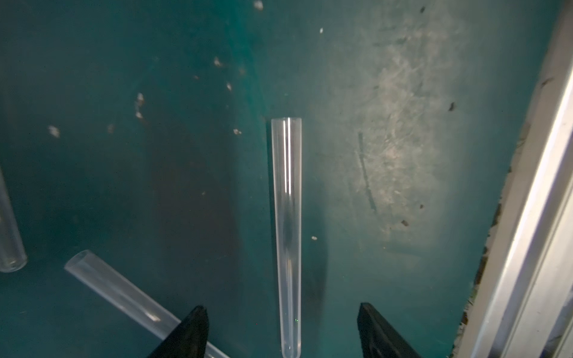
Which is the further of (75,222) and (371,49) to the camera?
(75,222)

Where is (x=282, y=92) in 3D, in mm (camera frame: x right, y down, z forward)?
(-2, -41, 107)

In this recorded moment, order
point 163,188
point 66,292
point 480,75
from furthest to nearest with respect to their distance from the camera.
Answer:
point 66,292
point 163,188
point 480,75

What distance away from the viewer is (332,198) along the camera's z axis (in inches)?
4.59

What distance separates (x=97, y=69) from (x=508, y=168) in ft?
0.727

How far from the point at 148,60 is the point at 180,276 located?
124 millimetres

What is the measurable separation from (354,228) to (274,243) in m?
0.049

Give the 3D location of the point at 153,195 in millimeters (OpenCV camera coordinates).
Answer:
(-83, 10, 124)

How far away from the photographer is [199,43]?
0.105 metres

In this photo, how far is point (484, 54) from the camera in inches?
3.85

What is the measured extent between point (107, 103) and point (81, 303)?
0.147m

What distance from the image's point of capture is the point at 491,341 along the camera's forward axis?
0.129 m

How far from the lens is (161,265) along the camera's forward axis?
0.441 feet

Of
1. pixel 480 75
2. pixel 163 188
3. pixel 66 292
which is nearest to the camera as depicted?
pixel 480 75

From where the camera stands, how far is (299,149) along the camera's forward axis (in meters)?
0.112

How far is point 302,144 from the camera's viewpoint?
0.111 meters

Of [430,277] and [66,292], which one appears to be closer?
[430,277]

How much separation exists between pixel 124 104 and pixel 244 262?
0.111 metres

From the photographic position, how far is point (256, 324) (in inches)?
5.50

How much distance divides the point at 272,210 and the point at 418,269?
97 millimetres

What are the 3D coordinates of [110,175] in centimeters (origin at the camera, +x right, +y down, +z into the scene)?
(-10.9, -0.2, 12.3)

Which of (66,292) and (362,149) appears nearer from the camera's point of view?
(362,149)

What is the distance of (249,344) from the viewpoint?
0.474ft
